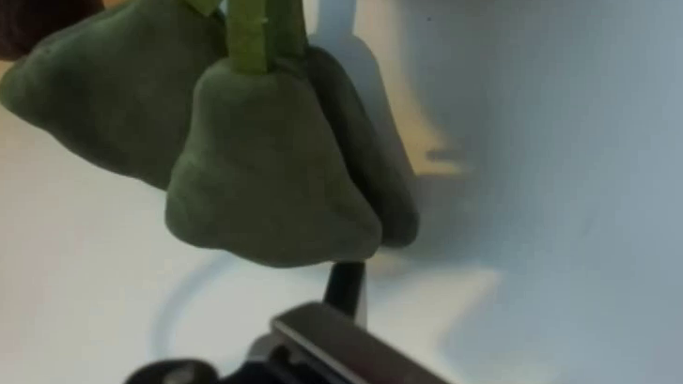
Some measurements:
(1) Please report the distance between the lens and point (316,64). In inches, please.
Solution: 7.0 inches
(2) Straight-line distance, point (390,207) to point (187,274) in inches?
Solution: 3.7 inches
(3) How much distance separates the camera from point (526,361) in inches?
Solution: 9.5 inches
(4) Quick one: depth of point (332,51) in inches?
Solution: 8.5 inches
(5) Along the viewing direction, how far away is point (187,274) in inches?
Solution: 10.4 inches
